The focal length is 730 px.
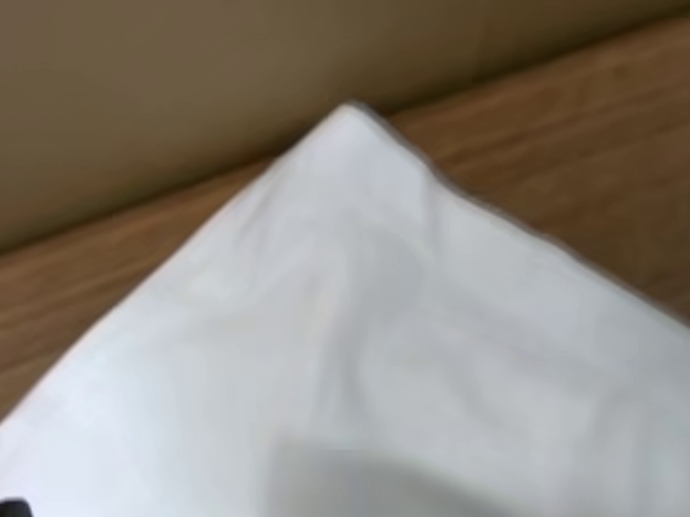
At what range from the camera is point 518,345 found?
0.172 meters

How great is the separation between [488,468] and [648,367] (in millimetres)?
45

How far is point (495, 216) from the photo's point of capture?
185 millimetres

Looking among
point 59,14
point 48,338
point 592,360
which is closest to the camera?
point 59,14

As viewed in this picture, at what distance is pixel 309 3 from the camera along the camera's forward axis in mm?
163

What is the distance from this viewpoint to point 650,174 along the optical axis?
0.187 metres

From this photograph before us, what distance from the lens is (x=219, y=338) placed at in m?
0.177

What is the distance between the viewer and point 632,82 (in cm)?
20.0

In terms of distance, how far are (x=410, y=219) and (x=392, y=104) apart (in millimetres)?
39

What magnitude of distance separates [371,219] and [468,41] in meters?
0.055

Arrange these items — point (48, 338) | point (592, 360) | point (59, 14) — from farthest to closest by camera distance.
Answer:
point (48, 338)
point (592, 360)
point (59, 14)

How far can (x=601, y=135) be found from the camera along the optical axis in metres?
0.193

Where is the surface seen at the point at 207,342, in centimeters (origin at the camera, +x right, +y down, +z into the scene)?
(-3.2, 2.0, 17.7)

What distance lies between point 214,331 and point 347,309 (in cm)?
3.2

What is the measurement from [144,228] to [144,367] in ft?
0.135

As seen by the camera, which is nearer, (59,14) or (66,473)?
(59,14)

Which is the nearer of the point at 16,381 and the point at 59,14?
the point at 59,14

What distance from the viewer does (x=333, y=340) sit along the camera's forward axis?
0.575 ft

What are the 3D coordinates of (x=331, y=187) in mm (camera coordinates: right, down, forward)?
(-3, -18, 185)

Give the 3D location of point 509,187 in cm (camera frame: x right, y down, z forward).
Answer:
(4.3, -1.9, 19.0)

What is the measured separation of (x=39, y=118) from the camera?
6.48 inches

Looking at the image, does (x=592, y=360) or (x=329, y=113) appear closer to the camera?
(x=592, y=360)

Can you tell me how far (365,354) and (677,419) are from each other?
74mm
